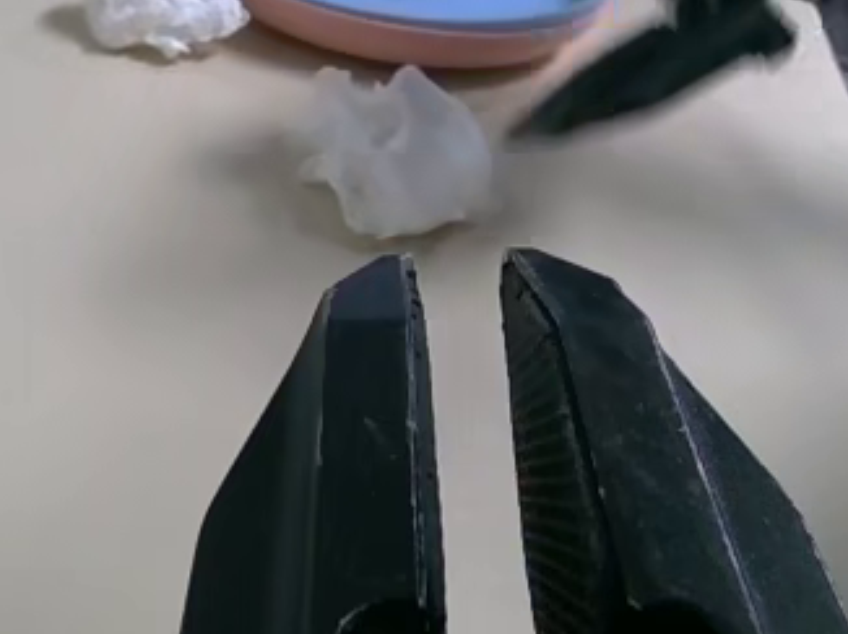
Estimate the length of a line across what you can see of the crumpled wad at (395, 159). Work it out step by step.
True size: about 5.0 cm
Endpoints: (393, 74), (398, 238)
Size in the image = sqrt((398 - 393)^2 + (238 - 74)^2) = 164 px
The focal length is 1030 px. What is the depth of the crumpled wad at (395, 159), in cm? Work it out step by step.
Depth = focal length * true size / size in the image = 1030 * 5.0 / 164 = 31.4 cm
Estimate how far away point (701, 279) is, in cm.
31.1
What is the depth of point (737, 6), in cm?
28.0
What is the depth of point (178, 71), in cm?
37.0
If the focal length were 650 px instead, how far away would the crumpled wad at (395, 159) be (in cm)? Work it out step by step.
Depth = focal length * true size / size in the image = 650 * 5.0 / 164 = 19.8 cm
